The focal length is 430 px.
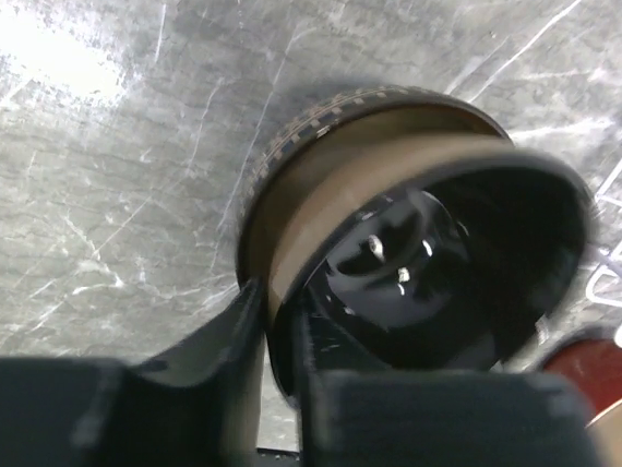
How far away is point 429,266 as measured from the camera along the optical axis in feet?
0.632

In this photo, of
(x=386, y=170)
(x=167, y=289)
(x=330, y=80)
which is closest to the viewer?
(x=386, y=170)

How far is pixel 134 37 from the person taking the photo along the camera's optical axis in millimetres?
154

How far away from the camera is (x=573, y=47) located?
203mm

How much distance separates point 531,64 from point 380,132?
12.4 centimetres

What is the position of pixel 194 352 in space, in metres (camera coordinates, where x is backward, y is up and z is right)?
(-0.081, -0.023, -0.022)

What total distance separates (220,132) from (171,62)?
3.3 centimetres

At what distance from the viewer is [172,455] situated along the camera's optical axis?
5.3 cm

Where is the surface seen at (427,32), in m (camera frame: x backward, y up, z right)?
(-0.181, 0.085, 0.049)

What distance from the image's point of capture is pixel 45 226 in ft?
0.602

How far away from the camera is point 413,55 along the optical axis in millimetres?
185

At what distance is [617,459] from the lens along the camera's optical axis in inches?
13.51

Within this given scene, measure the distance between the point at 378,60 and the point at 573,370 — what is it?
0.934 feet

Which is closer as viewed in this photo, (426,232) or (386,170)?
(386,170)

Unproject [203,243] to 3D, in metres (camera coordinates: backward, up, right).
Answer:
(-0.210, -0.005, -0.053)

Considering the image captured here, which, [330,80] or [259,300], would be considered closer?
[259,300]

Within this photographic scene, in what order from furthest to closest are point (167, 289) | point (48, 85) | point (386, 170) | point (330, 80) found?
point (167, 289) > point (330, 80) > point (48, 85) > point (386, 170)

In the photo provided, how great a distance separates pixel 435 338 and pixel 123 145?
0.153 m

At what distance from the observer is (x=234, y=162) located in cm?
19.0

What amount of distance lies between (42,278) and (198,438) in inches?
7.12

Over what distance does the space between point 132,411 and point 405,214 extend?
0.539ft

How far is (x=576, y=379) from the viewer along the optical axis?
318mm

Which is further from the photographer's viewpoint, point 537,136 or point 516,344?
point 537,136
